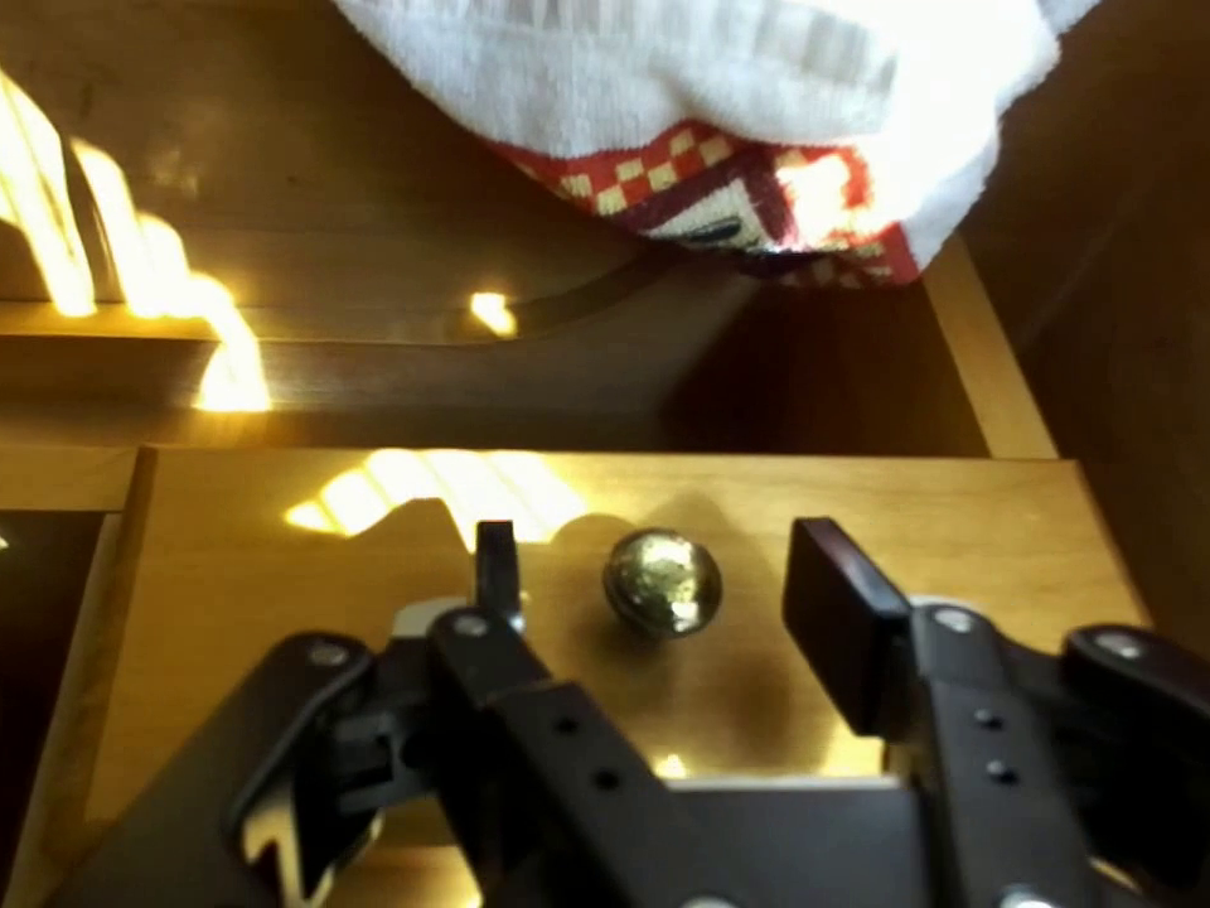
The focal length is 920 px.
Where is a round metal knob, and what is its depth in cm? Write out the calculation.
Pixel: (663, 575)
Opposite edges: (609, 556), (716, 612)
Size in pixels = sqrt((716 - 609)^2 + (612 - 556)^2) = 121 px
Real size ≈ 2.3 cm
Distance = focal length * real size / size in pixels = 920 * 2.3 / 121 = 17.5 cm
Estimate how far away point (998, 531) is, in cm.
20.3
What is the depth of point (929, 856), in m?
0.09
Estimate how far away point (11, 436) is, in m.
0.40
